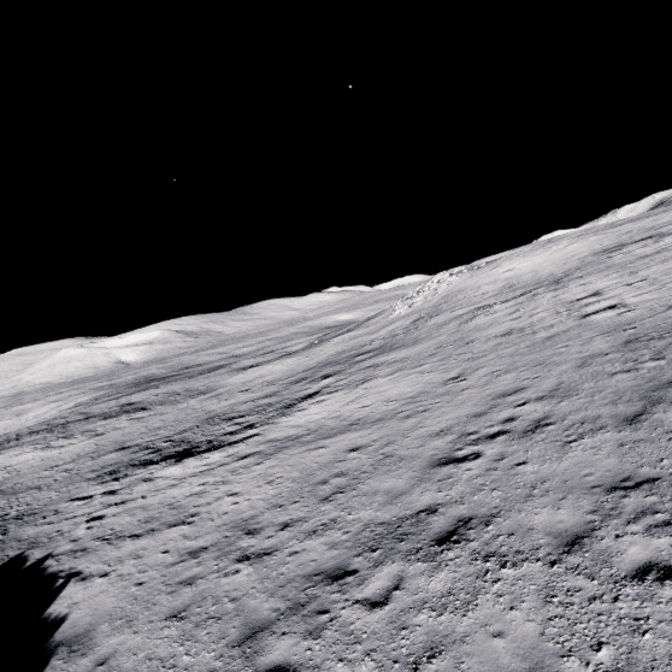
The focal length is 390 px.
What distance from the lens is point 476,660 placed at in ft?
16.8

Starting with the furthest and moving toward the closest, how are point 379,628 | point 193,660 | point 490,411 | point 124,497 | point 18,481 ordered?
point 18,481 → point 124,497 → point 490,411 → point 193,660 → point 379,628

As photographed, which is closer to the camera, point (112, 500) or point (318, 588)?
point (318, 588)

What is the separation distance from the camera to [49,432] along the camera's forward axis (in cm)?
3712

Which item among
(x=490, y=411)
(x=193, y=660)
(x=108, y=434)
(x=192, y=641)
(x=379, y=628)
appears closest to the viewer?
(x=379, y=628)

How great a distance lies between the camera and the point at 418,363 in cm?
2032

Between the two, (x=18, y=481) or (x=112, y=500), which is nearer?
(x=112, y=500)

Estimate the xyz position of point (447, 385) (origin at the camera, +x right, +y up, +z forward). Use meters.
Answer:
(4.59, -2.08, 15.55)

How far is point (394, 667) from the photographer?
17.9 feet

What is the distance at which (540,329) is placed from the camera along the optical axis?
17427 millimetres

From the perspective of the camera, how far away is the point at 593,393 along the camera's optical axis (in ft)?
34.3

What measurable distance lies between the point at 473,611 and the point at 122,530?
12.1 meters

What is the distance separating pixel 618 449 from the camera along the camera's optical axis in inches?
311

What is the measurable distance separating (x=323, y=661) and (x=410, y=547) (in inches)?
97.9

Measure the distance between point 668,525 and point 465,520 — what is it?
3.31 m

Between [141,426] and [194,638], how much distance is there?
25920 millimetres

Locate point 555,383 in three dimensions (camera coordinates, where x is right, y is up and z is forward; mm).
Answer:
(6992, -1533, 11884)

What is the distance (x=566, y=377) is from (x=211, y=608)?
1150 cm

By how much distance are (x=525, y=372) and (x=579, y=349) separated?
2135 mm

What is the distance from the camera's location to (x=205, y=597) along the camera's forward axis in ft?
27.7

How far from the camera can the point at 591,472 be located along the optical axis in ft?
24.8

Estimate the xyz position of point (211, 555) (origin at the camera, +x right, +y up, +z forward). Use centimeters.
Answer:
(-317, -567, 1006)

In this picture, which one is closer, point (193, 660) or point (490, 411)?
point (193, 660)
